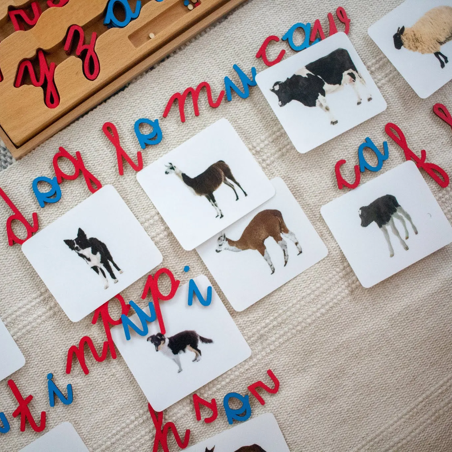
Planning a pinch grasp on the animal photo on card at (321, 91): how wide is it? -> ~7.8 centimeters
